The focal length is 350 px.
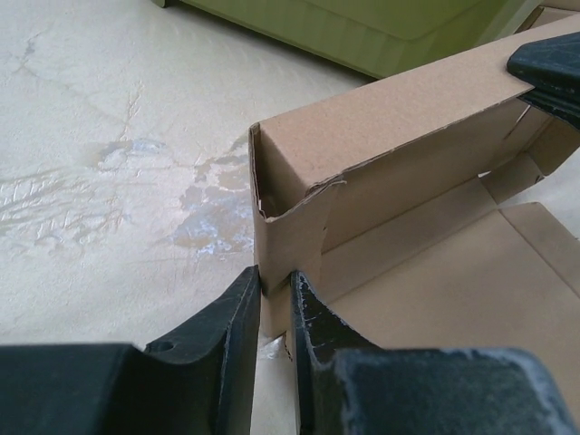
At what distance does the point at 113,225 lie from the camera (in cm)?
21.8

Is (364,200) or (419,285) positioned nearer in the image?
(364,200)

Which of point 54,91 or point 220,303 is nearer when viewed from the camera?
point 220,303

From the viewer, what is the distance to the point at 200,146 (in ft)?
0.85

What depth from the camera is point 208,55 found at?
0.31 meters

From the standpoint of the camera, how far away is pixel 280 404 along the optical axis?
0.19 m

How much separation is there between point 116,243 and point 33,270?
0.04 m

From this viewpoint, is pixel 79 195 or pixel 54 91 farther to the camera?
pixel 54 91

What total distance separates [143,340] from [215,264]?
57 mm

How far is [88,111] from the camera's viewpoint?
0.839 ft

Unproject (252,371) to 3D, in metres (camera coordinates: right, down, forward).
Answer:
(-0.013, 0.046, 0.108)

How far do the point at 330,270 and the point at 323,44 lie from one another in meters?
0.19

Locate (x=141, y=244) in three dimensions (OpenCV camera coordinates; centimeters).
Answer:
(-9.4, 1.5, 21.6)

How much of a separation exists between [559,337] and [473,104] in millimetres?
189

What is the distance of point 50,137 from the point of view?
240mm

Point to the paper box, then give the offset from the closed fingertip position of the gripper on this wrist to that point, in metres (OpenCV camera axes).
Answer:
(390, 119), offset (0.041, -0.059, -0.027)

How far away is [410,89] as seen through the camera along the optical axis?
13.1 cm

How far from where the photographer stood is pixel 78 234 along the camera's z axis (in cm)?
21.1
